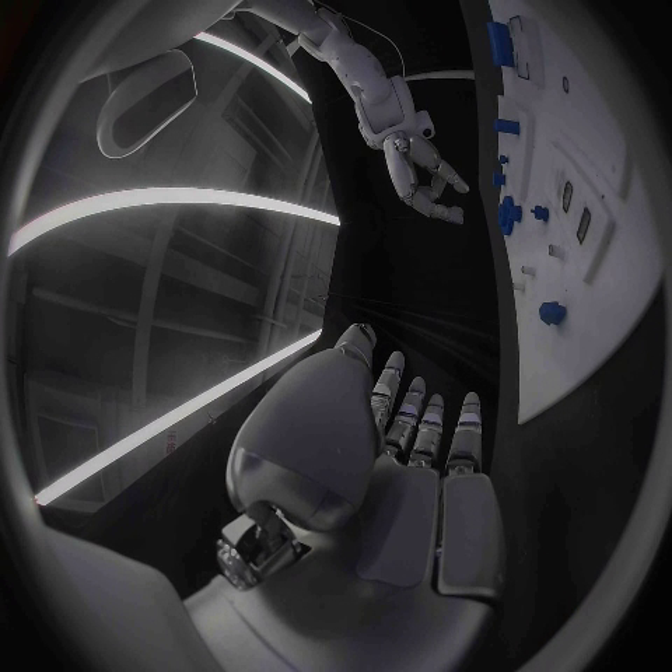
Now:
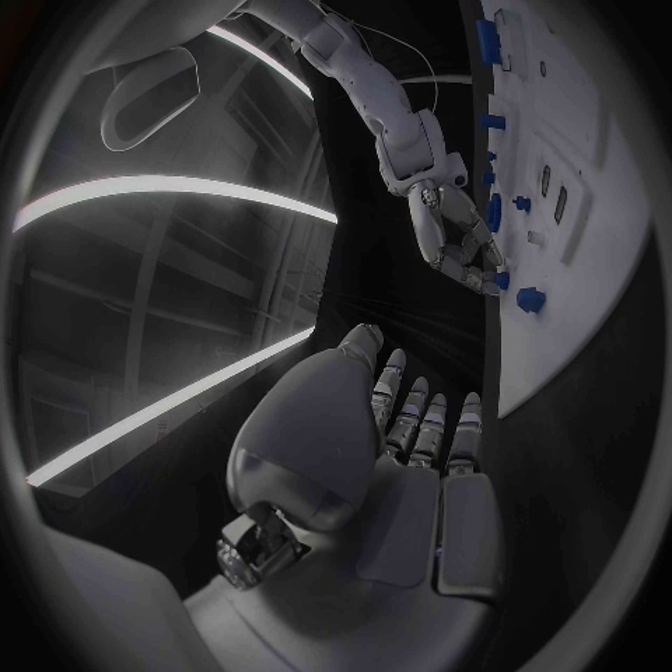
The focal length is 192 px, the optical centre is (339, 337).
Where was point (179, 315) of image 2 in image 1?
[185, 326]
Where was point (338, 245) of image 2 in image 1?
[341, 247]
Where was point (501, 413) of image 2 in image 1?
[521, 420]
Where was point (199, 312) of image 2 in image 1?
[204, 322]
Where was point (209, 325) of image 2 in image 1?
[214, 334]
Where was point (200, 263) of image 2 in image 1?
[204, 273]
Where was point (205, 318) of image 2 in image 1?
[210, 327]
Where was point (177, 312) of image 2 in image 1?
[182, 323]
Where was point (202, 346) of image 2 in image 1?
[208, 355]
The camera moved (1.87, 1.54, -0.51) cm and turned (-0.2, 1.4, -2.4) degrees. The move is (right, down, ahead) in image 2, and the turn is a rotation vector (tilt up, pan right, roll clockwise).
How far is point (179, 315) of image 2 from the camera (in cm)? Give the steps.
In image 1: (185, 326)
Lens distortion: too large to triangulate
Depth ≈ 159.7 cm
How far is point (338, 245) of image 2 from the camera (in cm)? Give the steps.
In image 1: (341, 247)
Lens distortion: too large to triangulate
Depth ≈ 154.4 cm
